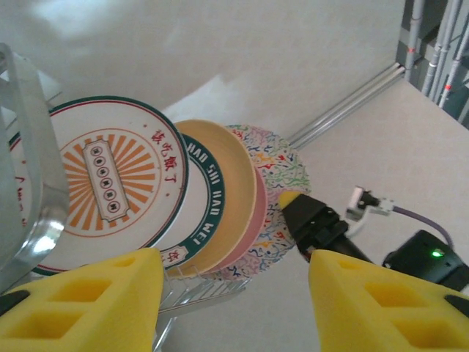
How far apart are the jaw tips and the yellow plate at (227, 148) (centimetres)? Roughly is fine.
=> 27 centimeters
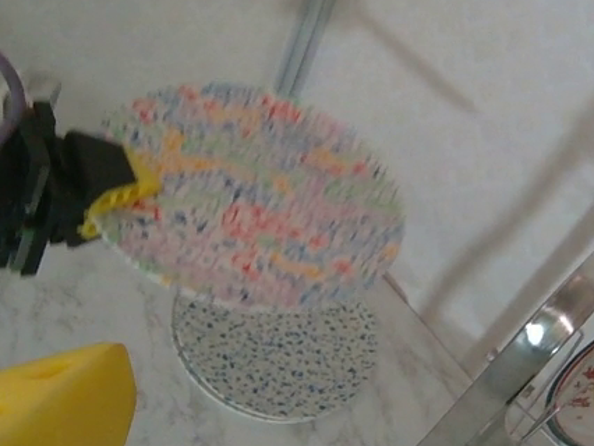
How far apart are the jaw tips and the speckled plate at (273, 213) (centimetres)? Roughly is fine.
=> 34 centimeters
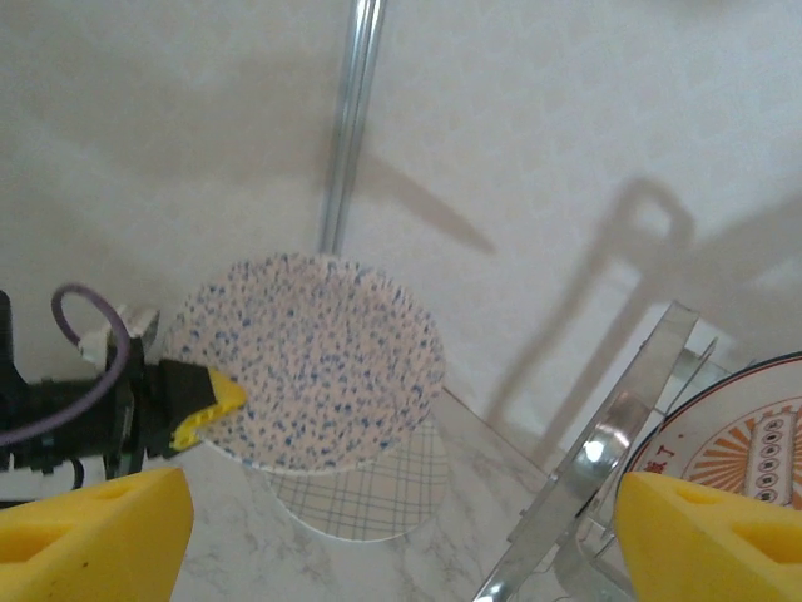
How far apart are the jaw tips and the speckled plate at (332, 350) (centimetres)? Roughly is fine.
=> 38 centimeters
